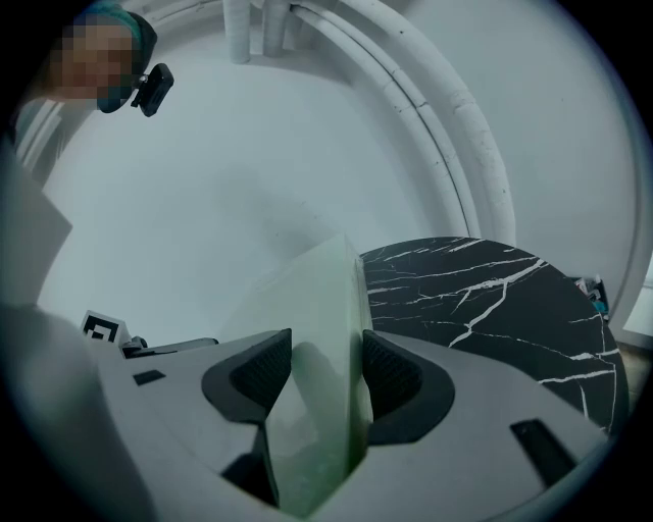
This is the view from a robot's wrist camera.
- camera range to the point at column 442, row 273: 24 cm
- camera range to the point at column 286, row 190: 57 cm
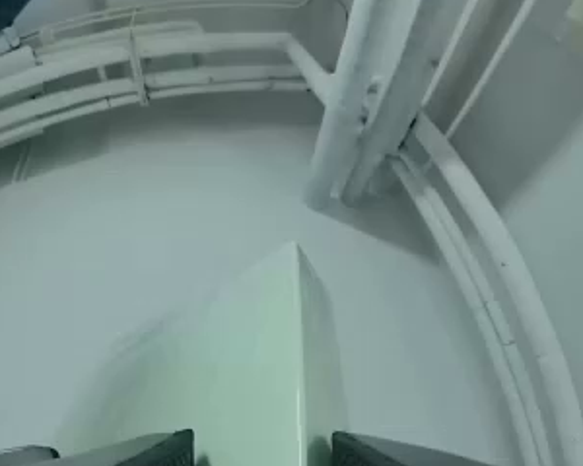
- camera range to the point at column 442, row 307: 122 cm
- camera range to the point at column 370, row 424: 90 cm
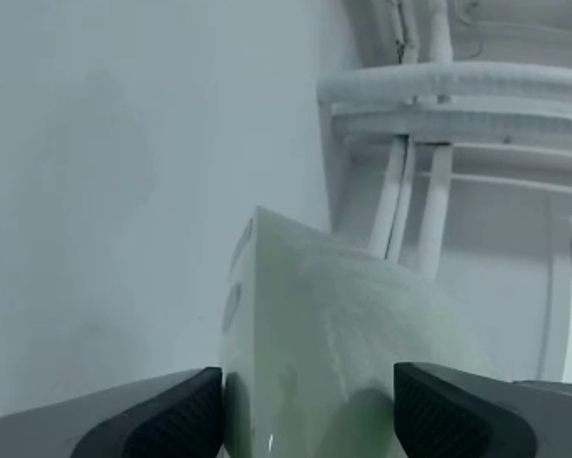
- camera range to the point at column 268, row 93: 74 cm
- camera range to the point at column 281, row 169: 85 cm
